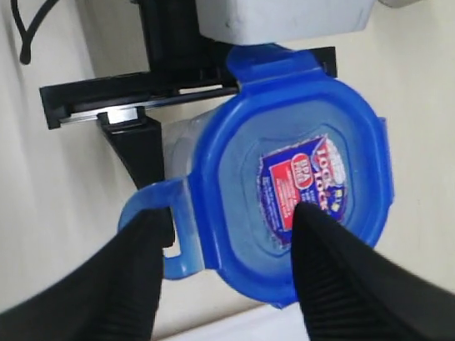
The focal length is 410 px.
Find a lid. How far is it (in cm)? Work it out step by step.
Pixel: (297, 137)
Opposite edges: (250, 297), (329, 77)
Size in pixels = √((329 − 250)² + (297 − 77)²) = 234 px
Real size ≈ 9.0 cm
Distance = focal length × real size / size in pixels = 410 × 9.0 / 234 = 15.8 cm
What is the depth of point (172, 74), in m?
0.202
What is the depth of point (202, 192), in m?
0.147
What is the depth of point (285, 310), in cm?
35.4
